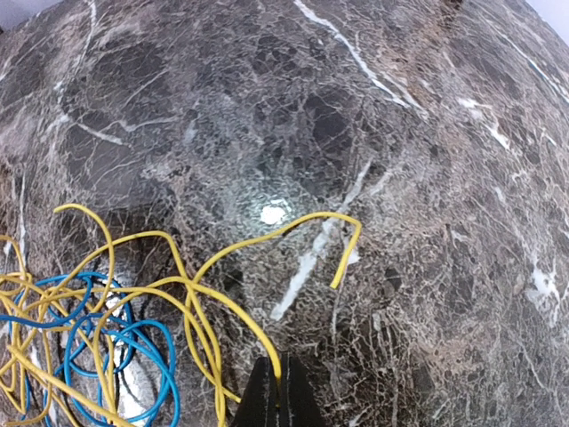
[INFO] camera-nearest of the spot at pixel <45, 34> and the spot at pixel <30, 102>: The spot at pixel <30, 102>
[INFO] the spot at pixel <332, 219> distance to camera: 5.2 in
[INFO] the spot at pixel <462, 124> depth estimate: 5.9 in
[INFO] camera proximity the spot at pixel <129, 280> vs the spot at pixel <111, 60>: The spot at pixel <129, 280>
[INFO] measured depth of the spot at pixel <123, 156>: 5.8 in
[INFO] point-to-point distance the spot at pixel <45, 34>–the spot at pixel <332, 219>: 12.8 in
